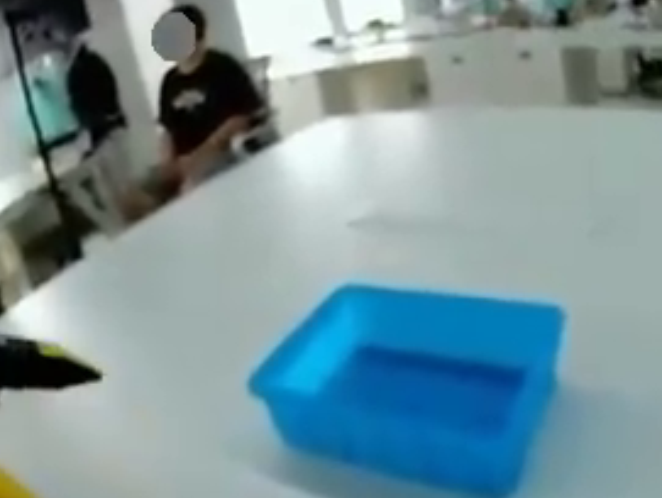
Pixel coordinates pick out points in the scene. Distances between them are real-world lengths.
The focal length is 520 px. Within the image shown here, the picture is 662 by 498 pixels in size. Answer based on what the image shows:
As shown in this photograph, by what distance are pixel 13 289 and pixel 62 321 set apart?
2.264 meters

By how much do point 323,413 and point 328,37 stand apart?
17.518 ft

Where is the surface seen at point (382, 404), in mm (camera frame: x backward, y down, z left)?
(-333, 103, -33)

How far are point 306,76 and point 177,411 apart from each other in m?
2.908

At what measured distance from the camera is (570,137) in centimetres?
75.6

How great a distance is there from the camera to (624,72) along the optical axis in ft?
11.589

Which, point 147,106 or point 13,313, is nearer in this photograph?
point 13,313

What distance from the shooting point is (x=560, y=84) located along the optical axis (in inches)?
87.97

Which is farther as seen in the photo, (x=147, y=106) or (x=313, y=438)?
(x=147, y=106)

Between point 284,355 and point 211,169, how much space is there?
70.66 inches

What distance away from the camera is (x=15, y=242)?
2.472m

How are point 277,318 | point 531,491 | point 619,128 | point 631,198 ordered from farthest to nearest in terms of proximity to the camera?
point 619,128 > point 631,198 > point 277,318 > point 531,491

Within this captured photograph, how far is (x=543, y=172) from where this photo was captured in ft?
2.129

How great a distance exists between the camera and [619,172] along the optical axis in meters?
0.601

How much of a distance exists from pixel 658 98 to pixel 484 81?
1.960m

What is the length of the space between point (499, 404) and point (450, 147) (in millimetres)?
593

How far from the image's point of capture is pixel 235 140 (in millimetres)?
2069

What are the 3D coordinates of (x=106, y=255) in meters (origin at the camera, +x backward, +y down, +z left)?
(-0.779, 0.004, 0.362)

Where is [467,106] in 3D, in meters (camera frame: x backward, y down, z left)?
(-2.577, -0.760, -0.701)

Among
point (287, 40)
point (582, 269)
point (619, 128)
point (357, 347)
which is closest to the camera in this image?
point (357, 347)

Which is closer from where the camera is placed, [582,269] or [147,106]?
[582,269]

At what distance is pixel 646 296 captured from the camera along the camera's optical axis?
0.363 meters

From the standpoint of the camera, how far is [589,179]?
598mm
